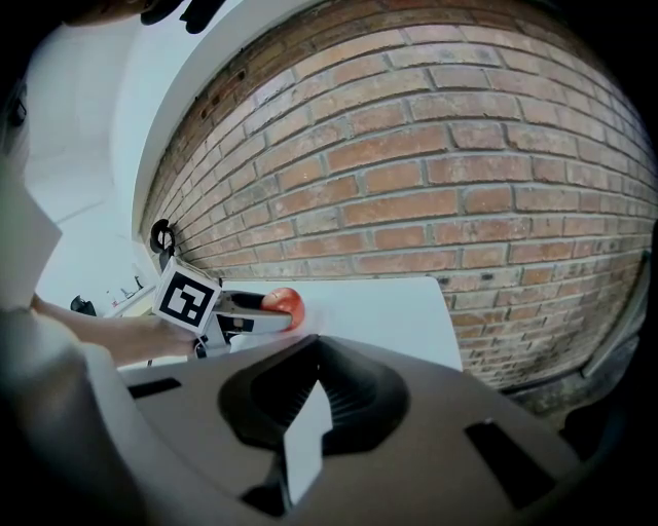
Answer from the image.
A string stretched from the apple at (285, 303) to point (269, 150) would measure 34.1cm.
In this photo, of point (269, 150) and the apple at (285, 303), the more distant one is point (269, 150).
The distance of point (373, 121) from point (369, 323) is about 35.8cm.
The distance from the camera to point (373, 121) is 21.5cm.
